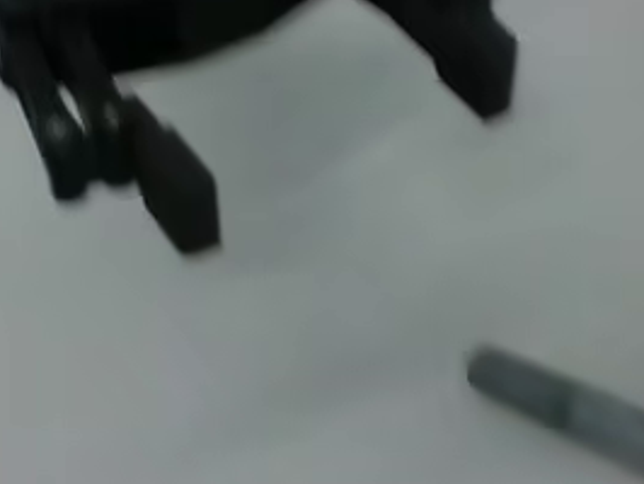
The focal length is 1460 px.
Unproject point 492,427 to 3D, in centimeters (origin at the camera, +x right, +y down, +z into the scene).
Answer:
(4.5, 4.9, 39.0)

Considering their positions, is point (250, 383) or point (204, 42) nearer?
point (204, 42)

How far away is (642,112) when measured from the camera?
0.456 meters

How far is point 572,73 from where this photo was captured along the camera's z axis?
0.477 metres

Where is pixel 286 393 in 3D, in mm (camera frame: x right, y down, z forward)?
(-10, 43, 419)

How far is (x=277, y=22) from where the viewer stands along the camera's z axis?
0.345 meters

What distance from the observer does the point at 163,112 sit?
1.733 feet

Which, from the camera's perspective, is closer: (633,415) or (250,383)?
(633,415)

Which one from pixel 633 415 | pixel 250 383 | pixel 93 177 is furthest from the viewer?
pixel 250 383

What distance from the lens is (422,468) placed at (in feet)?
1.272

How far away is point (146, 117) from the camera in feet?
0.976

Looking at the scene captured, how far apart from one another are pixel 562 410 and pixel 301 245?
11.6cm

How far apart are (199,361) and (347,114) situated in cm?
10.9

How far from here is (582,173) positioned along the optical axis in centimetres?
44.6

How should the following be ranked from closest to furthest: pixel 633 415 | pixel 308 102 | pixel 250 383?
pixel 633 415, pixel 250 383, pixel 308 102

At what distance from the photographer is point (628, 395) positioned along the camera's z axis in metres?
0.384

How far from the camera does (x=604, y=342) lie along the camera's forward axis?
399 millimetres

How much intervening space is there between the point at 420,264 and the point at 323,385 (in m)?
0.050

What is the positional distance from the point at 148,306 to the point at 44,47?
6.18 inches

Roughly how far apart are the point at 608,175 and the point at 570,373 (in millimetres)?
75

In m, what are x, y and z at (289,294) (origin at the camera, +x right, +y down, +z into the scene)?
(-0.010, 0.016, 0.446)

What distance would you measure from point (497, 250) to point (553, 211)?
0.021 metres

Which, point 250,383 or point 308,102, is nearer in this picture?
point 250,383
